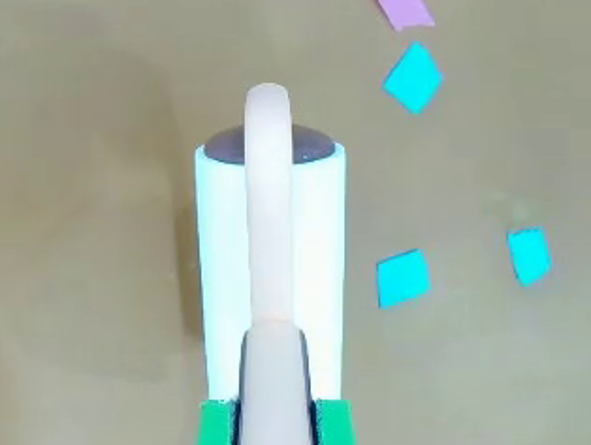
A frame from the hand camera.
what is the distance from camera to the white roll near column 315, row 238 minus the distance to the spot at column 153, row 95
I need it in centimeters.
-6.4 centimeters

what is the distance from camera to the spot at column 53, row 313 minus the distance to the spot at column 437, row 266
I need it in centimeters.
-6.9 centimeters

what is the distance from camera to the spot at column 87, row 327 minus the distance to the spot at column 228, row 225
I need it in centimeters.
7.0 centimeters

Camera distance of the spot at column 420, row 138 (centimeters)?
29.5 centimeters

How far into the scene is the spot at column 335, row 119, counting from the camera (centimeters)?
27.7 centimeters

